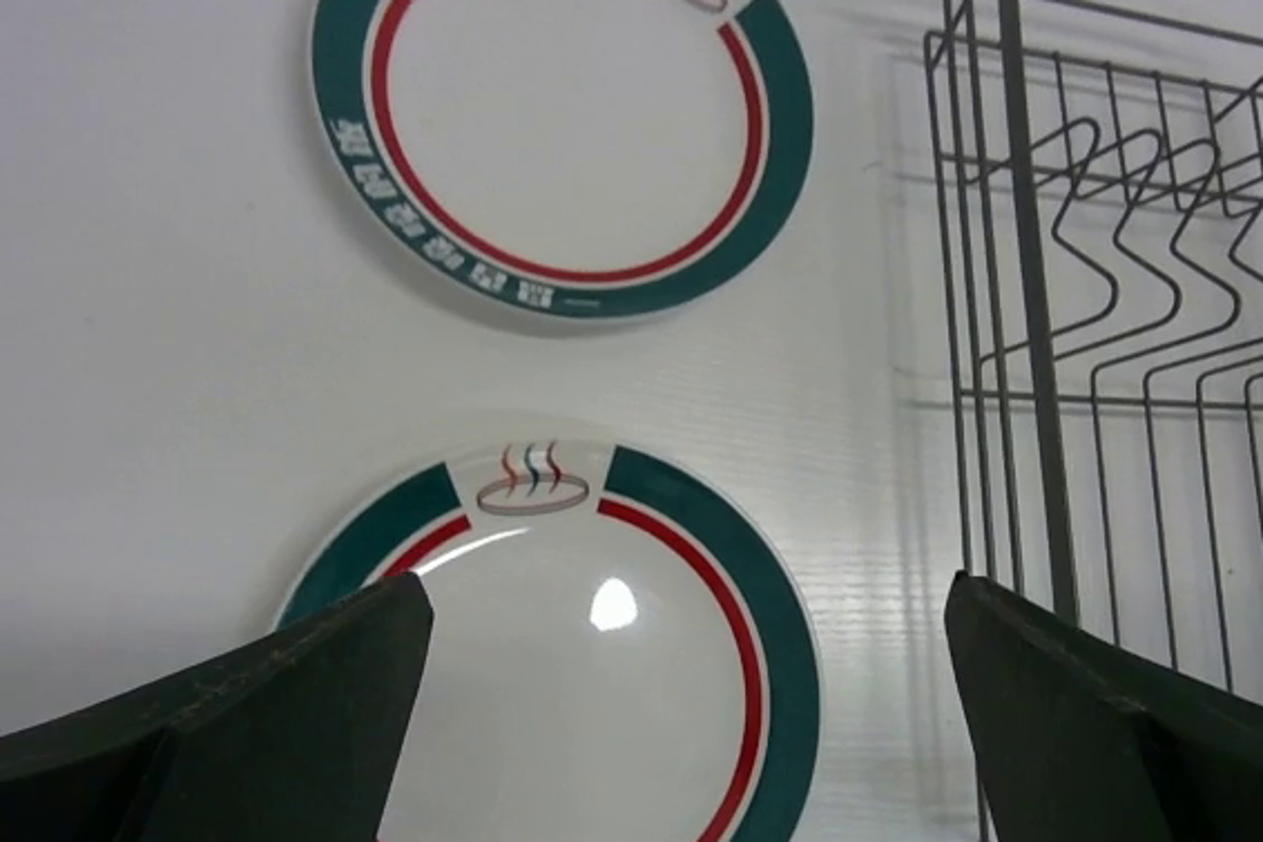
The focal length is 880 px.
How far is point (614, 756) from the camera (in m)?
0.33
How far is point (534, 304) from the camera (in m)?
0.33
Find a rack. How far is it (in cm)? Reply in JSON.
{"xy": [1188, 251], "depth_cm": 44.3}
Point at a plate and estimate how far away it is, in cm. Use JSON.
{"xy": [449, 52], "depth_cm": 34.7}
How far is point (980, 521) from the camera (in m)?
0.39
